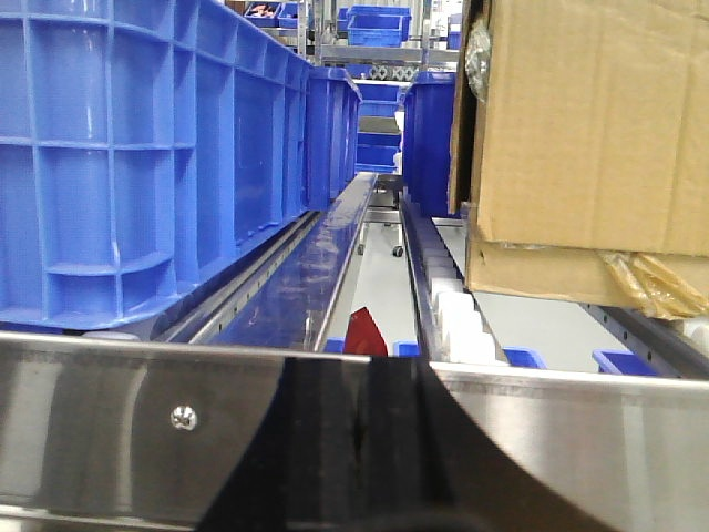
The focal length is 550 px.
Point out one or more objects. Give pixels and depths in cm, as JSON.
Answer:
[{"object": "cardboard box", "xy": [587, 132], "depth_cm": 30.7}]

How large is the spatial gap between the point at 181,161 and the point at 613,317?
0.952ft

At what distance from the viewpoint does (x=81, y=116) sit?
0.23 m

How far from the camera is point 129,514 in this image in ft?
0.55

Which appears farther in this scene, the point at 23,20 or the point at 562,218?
the point at 562,218

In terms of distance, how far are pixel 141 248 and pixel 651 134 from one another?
27.2cm

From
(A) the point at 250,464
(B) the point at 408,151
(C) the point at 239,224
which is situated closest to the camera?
(A) the point at 250,464

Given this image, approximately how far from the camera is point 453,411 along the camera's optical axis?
3.52 inches

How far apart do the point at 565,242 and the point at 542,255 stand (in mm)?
16

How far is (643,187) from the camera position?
1.008 feet

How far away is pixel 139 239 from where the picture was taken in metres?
0.26

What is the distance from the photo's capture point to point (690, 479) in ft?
0.64

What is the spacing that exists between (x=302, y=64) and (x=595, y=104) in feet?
1.01

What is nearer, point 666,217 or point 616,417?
point 616,417

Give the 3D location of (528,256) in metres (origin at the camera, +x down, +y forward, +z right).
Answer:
(0.003, 0.334, 0.104)

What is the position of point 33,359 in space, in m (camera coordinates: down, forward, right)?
(0.034, 0.174, -0.102)

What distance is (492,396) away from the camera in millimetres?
181

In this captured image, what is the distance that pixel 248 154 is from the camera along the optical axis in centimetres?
40.6
